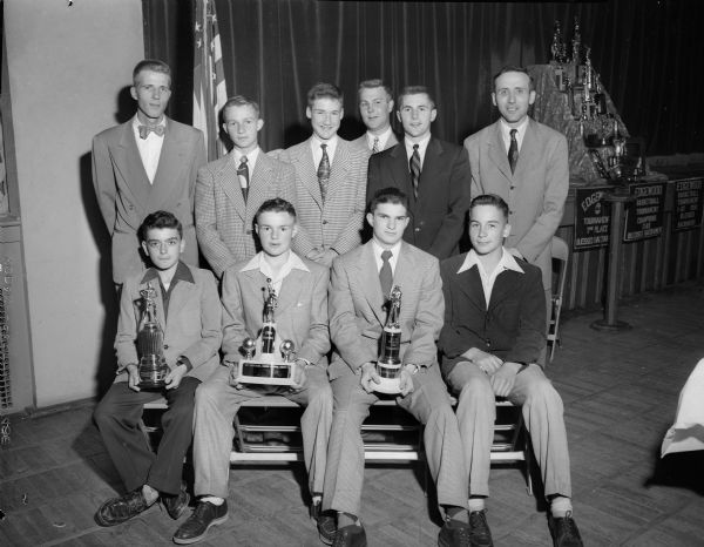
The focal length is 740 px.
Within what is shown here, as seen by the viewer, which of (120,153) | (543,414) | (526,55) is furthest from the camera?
(526,55)

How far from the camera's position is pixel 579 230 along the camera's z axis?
6535mm

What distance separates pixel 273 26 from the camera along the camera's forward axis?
5.45 meters

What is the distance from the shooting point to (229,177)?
157 inches

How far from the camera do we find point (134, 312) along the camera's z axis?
3539 mm

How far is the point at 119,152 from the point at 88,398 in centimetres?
177

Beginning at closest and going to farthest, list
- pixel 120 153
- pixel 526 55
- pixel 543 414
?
1. pixel 543 414
2. pixel 120 153
3. pixel 526 55

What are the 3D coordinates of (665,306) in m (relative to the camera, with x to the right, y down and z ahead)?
(3.06, 0.33, 7.17)

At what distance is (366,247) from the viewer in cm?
364

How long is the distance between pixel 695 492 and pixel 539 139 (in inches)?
83.2

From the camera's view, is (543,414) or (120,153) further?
(120,153)

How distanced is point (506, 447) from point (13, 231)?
306cm

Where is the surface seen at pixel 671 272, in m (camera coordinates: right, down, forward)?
(3.51, -0.01, 8.09)

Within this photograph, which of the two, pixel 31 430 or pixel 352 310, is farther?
pixel 31 430

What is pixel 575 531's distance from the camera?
3.06 meters

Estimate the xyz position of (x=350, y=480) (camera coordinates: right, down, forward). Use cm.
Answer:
(-1, 86, 307)

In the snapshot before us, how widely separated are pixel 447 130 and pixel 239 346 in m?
4.06

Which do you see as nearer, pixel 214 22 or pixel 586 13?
pixel 214 22

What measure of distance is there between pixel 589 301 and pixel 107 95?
4757 mm

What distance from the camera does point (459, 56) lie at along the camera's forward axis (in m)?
6.92

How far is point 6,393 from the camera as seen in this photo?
4.45 meters

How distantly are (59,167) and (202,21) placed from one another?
124cm

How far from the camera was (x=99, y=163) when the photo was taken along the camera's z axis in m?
4.00
